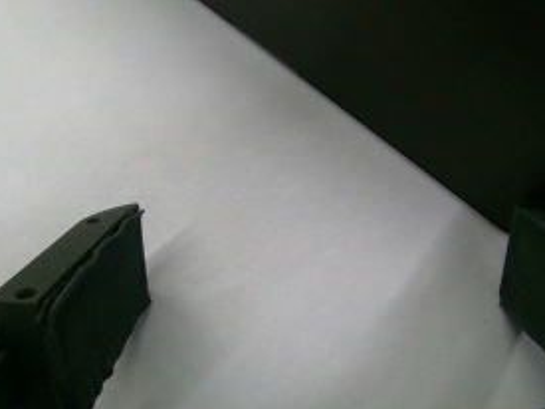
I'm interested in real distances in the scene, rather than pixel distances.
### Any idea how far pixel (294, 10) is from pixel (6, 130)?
~8.9 centimetres

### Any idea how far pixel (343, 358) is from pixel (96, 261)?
~5.1 centimetres

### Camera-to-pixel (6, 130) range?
~12.7 centimetres

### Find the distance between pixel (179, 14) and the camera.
~14.7 centimetres

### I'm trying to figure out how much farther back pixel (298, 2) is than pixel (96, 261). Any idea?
~4.1 centimetres

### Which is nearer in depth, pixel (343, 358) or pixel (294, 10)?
pixel (343, 358)

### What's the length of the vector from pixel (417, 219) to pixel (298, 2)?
~6.4 centimetres

